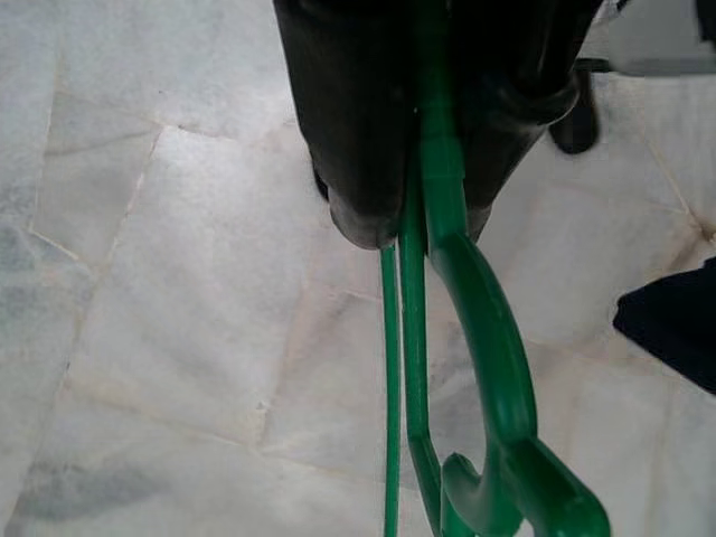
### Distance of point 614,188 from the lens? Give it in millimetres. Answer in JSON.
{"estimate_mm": 653}

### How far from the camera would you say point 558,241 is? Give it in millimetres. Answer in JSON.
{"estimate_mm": 652}

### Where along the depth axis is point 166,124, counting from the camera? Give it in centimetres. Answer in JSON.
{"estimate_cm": 59.8}

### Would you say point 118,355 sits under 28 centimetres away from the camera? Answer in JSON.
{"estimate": false}

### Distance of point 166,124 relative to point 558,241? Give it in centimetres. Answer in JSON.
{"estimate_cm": 57.7}

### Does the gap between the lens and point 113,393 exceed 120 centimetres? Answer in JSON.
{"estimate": false}

